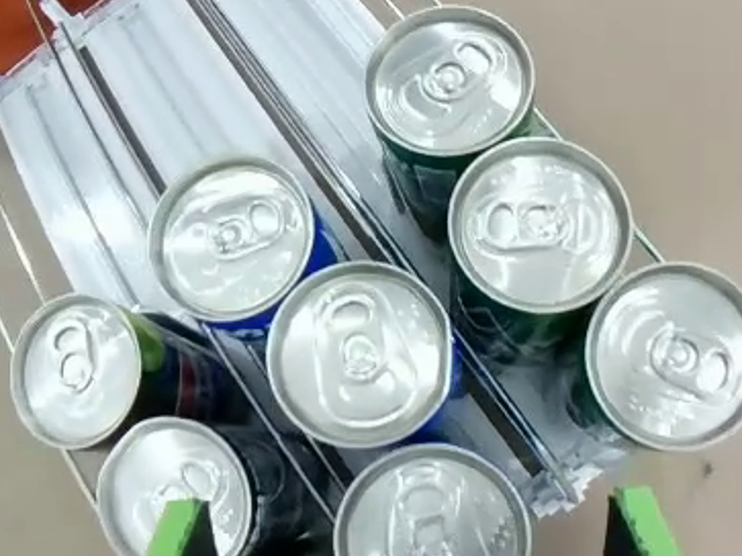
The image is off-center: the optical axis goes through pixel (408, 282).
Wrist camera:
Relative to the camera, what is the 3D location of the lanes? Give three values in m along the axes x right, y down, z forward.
-0.138, -0.127, 0.385
